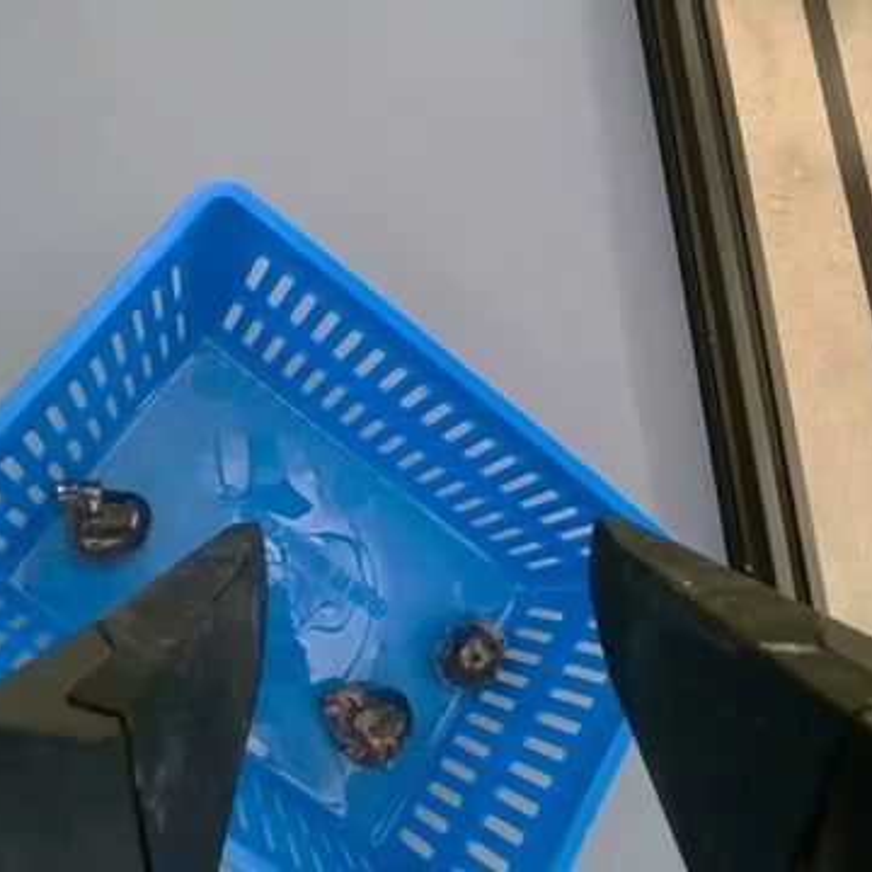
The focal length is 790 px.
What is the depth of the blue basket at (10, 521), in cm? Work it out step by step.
True size ≈ 15.1 cm
Edge pixels: (27, 374), (587, 829)
Apparent size = √((587 - 27)² + (829 - 374)²) = 722 px
Distance from the camera = focal length · true size / apparent size = 790 · 15.1 / 722 = 16.5 cm
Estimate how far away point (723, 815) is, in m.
0.07
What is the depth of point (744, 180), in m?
0.28
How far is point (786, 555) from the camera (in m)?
0.25
